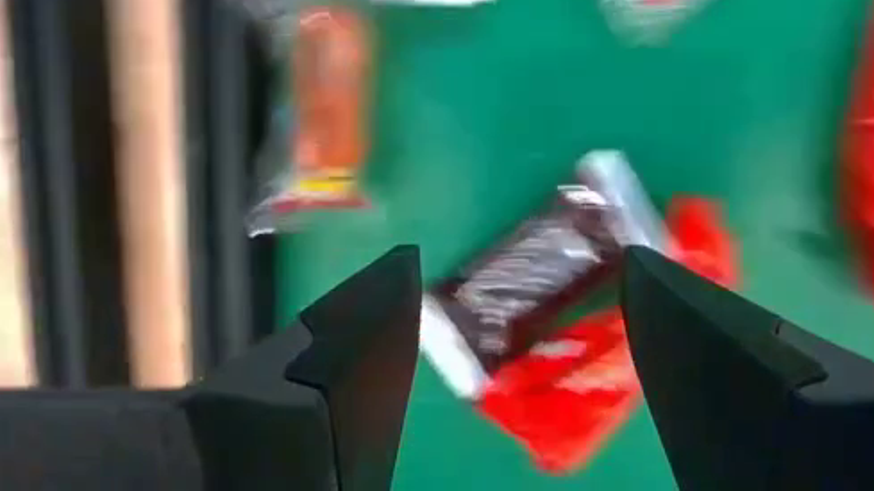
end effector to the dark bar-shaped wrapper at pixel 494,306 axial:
4 cm.
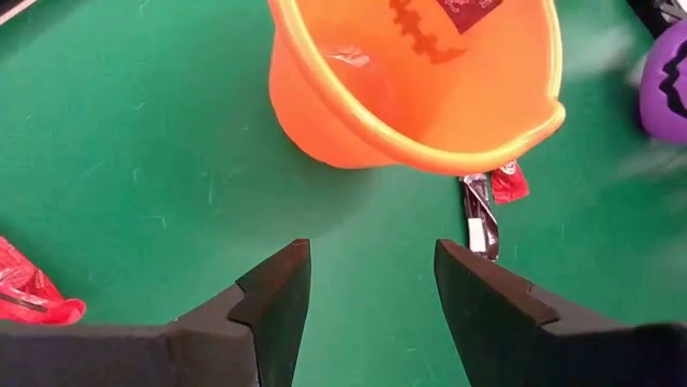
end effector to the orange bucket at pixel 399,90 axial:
20 cm.
